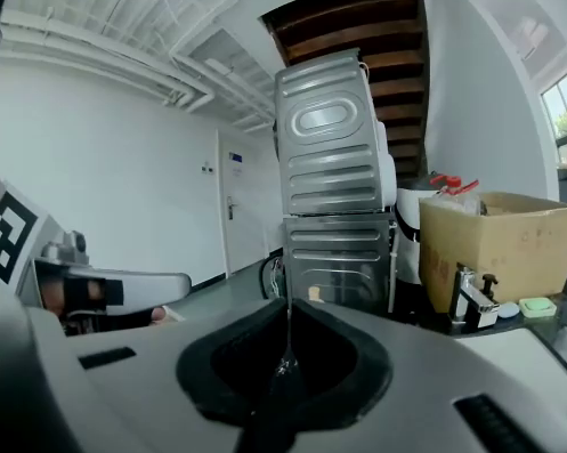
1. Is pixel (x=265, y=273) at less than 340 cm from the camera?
Yes.
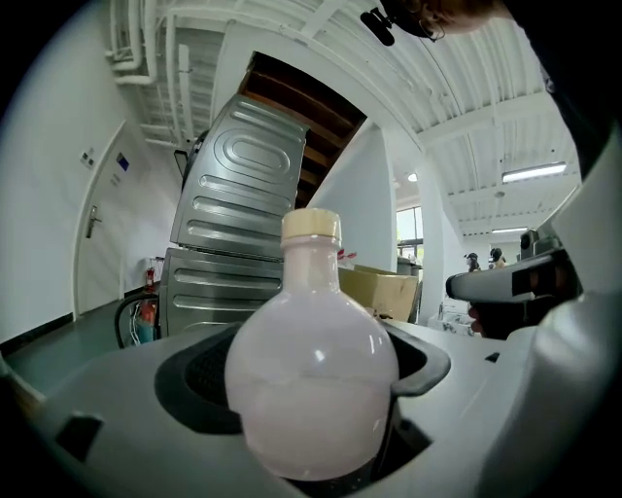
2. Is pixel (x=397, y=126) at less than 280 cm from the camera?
Yes.
